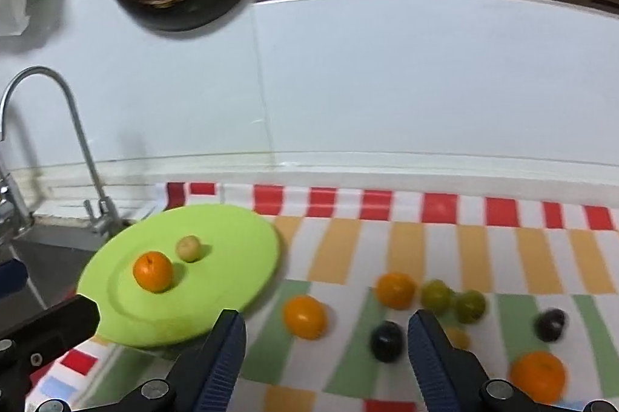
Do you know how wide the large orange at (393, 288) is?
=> Approximately 1.3 inches.
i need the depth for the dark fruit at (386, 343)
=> Maybe 10.0 inches.
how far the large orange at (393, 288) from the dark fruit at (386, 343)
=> Around 2.2 inches, point to point.
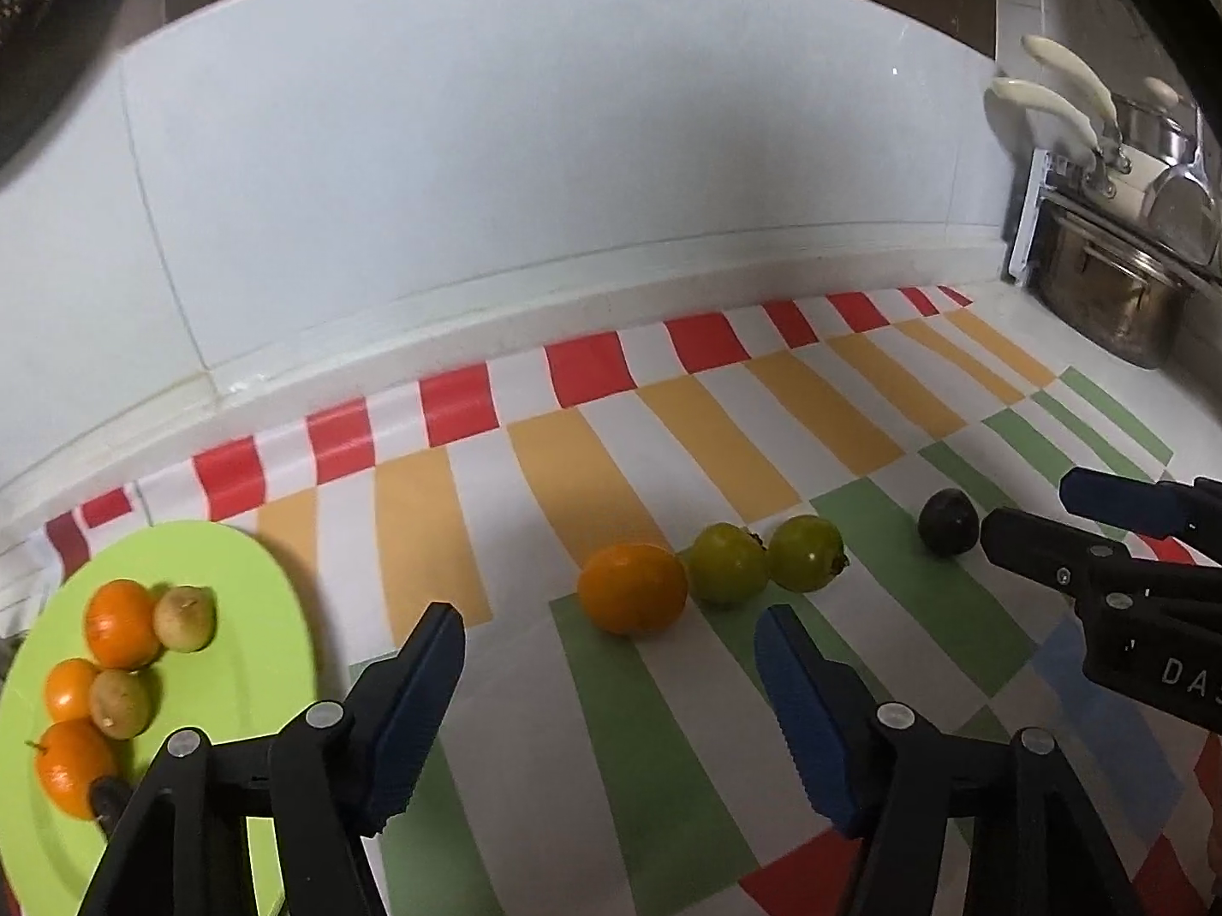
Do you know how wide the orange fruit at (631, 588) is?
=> Approximately 1.4 inches.
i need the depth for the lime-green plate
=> Maybe 5.8 inches.
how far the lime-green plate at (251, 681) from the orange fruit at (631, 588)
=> Around 5.6 inches, point to point.
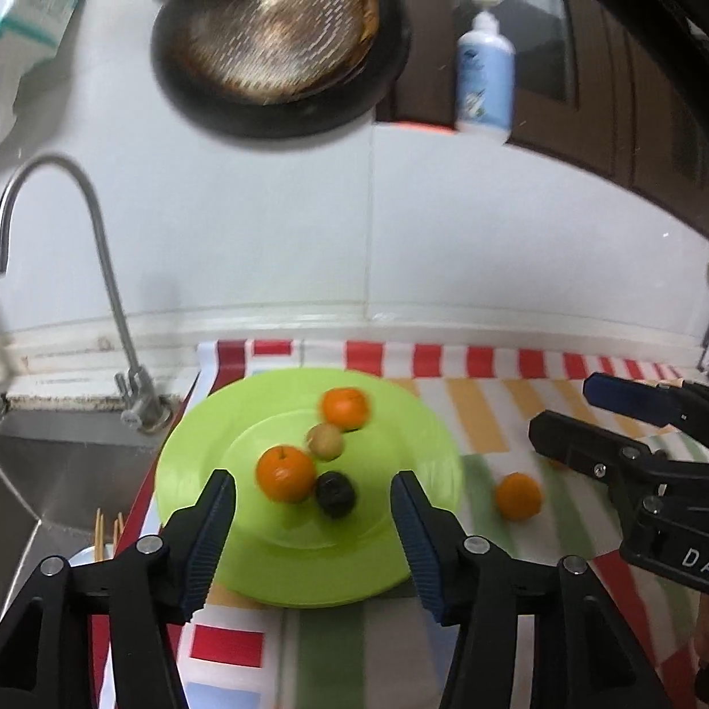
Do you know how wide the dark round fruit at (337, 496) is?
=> Approximately 1.0 inches.
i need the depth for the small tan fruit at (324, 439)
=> Maybe 9.9 inches.
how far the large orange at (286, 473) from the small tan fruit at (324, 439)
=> Around 1.8 inches, point to point.
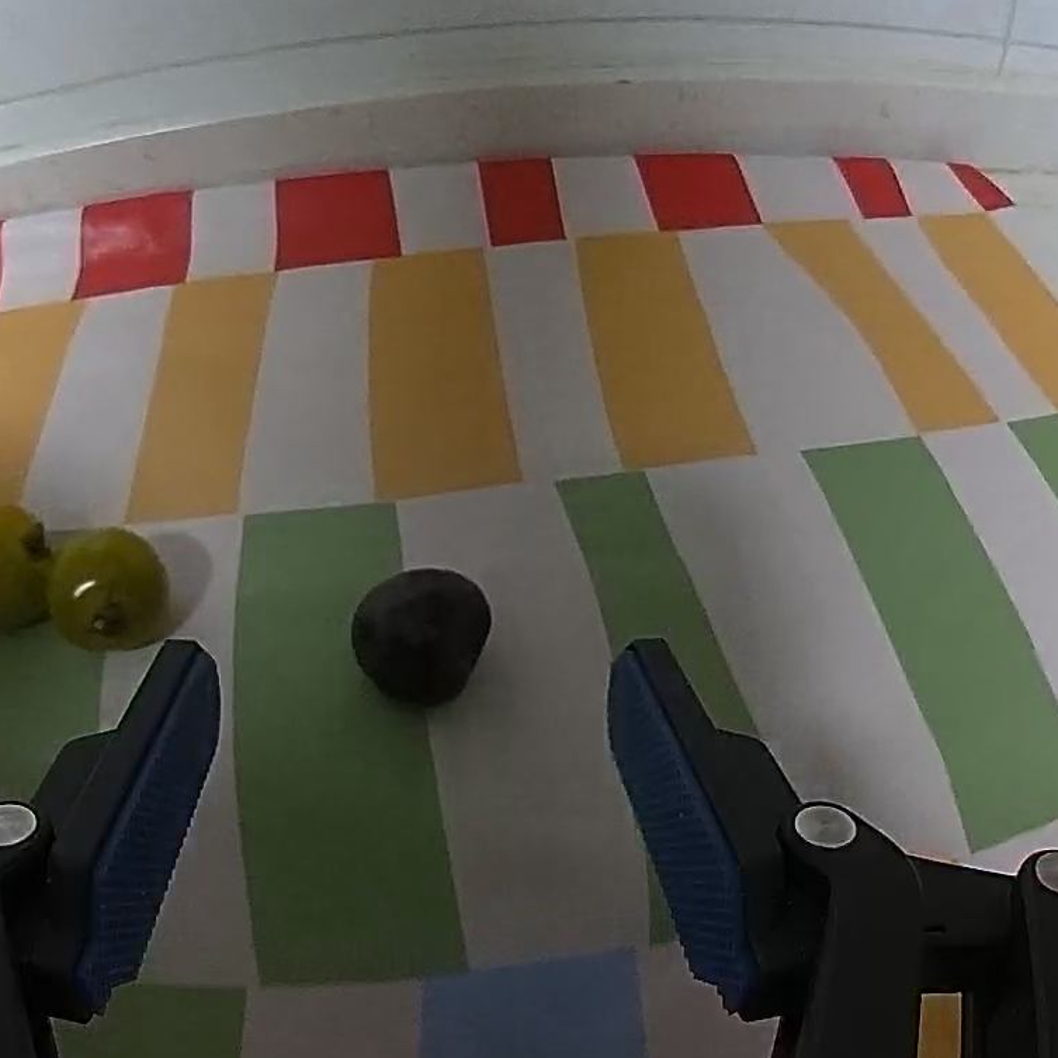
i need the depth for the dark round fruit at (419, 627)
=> Maybe 6.4 inches.
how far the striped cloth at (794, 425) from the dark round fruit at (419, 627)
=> Around 5.0 inches, point to point.
